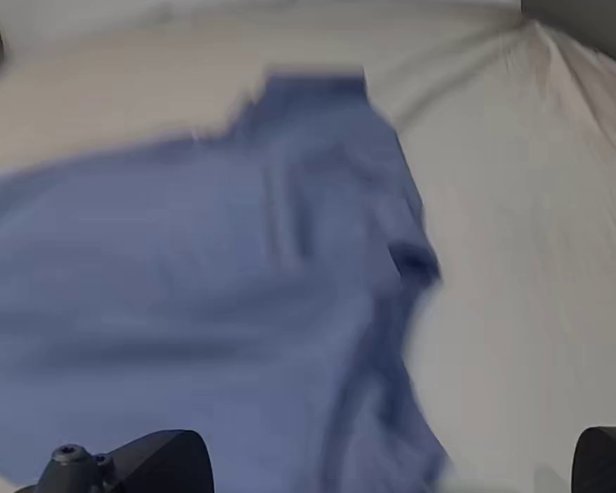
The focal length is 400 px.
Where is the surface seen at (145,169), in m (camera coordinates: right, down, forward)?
(-0.179, -0.083, 0.415)

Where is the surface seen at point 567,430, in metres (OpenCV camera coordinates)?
(0.128, 0.095, 0.159)

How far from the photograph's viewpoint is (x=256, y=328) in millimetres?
242

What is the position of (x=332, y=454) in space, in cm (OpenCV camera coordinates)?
(0.8, 10.0, 17.6)

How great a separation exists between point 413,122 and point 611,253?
0.245 meters

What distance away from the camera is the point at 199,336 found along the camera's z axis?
0.803ft

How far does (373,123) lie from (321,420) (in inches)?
11.92

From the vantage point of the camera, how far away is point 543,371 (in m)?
0.186

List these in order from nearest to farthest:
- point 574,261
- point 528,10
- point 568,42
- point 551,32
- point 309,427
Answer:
point 309,427
point 574,261
point 568,42
point 551,32
point 528,10

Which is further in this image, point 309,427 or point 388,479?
point 309,427

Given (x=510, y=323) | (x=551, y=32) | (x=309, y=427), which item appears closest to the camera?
(x=309, y=427)

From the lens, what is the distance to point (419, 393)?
0.195 metres

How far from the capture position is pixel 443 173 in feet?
1.077

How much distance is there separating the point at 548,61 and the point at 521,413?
617mm

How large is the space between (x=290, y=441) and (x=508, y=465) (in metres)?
0.108

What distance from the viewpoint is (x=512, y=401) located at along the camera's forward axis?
0.178 meters

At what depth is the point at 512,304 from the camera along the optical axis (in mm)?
221

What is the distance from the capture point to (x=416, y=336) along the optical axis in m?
0.220

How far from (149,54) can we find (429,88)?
0.685 meters

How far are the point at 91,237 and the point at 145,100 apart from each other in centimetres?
32.9

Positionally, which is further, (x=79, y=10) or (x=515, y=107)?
(x=79, y=10)

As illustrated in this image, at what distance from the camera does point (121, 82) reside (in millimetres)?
702

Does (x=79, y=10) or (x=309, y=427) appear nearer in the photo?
(x=309, y=427)
